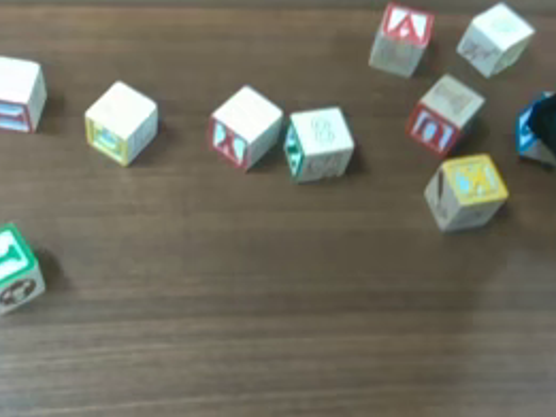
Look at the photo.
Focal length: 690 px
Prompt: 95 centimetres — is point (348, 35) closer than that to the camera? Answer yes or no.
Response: yes

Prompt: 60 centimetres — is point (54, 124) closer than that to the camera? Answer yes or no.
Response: yes

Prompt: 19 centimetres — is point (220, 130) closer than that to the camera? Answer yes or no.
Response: no

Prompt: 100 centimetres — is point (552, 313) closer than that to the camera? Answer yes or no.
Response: yes

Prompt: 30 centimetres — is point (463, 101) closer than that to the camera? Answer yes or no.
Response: no

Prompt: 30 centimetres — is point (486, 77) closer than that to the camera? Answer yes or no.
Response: no

